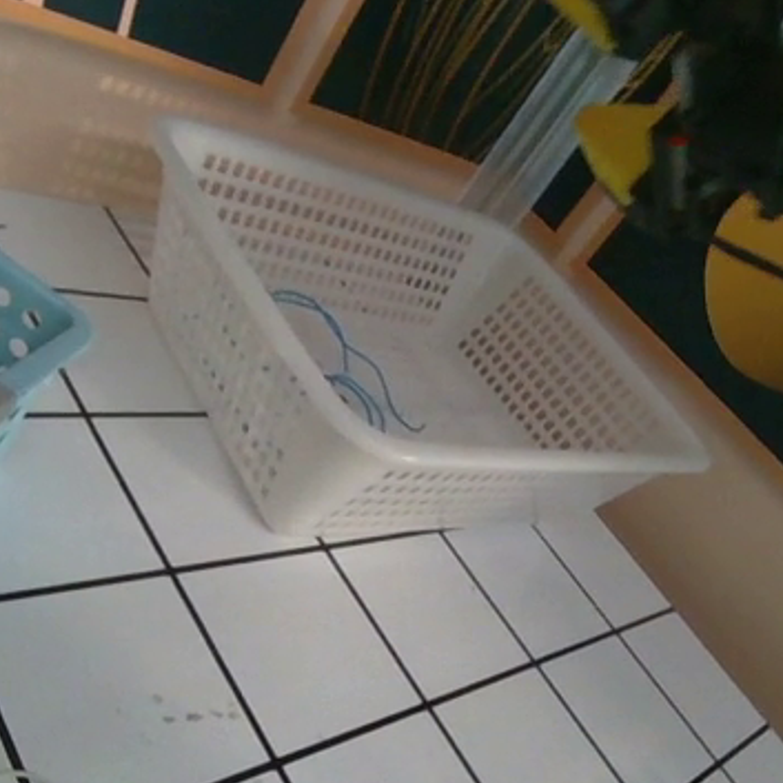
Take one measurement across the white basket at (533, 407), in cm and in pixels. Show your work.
Actual size ≈ 32.6 cm
Edge pixels: (151, 296), (670, 472)
Size in pixels = sqrt((670 - 151)^2 + (472 - 296)^2) = 548 px
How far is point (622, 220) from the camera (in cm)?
72.7
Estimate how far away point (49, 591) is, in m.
0.356
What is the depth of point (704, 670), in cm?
60.4
